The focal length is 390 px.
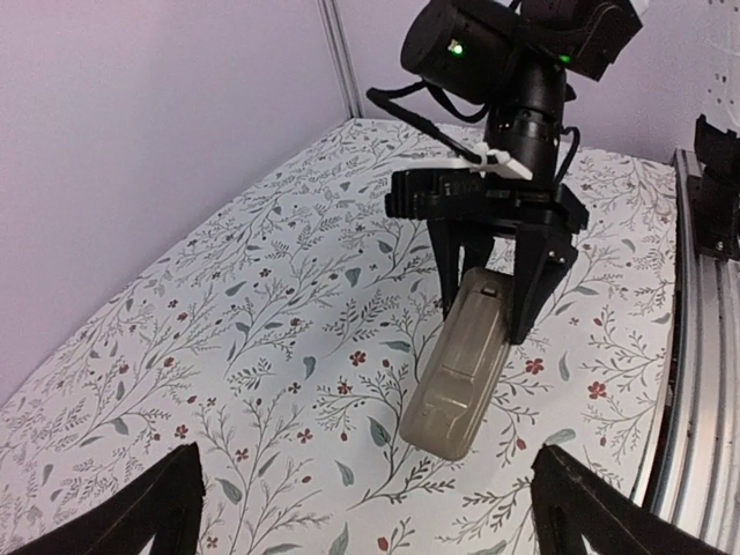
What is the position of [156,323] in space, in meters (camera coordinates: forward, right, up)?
(0.482, -0.285, -0.070)

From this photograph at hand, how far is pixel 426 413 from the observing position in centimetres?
23.9

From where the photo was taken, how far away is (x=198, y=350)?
43.0 cm

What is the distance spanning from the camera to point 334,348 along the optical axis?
395 millimetres

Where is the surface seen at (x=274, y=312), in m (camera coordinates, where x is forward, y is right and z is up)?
(0.452, -0.108, -0.048)

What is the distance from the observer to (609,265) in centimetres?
39.6

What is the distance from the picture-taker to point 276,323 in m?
0.438

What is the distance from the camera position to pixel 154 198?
1.923ft

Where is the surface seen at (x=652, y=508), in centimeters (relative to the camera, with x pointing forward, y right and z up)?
(20.9, 21.9, -18.0)

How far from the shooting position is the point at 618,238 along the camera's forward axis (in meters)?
0.423

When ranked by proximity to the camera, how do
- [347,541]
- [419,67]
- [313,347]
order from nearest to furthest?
[419,67] < [347,541] < [313,347]

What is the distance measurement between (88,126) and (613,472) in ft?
2.432

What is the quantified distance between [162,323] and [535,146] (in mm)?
481

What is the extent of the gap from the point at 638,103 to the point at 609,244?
350 mm

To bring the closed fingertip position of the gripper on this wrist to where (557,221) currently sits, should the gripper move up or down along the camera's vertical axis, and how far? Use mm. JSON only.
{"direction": "up", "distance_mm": 83}

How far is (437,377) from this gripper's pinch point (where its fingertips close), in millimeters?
160

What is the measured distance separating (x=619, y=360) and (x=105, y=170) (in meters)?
0.704

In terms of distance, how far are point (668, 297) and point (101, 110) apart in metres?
0.784

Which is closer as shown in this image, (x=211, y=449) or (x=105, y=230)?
(x=211, y=449)

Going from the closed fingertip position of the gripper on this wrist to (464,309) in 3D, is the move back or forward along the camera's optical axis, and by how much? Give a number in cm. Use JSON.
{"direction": "forward", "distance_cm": 16.4}

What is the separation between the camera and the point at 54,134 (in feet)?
1.371

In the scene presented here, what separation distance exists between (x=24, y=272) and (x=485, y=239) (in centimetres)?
60.4

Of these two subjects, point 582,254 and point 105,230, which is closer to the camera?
point 582,254

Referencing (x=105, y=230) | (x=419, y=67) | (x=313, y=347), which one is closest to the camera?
(x=419, y=67)

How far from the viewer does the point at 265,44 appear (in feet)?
2.204

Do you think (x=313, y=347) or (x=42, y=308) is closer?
(x=313, y=347)

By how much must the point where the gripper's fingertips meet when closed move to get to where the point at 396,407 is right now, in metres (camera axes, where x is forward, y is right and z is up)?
(0.237, 0.025, -0.067)
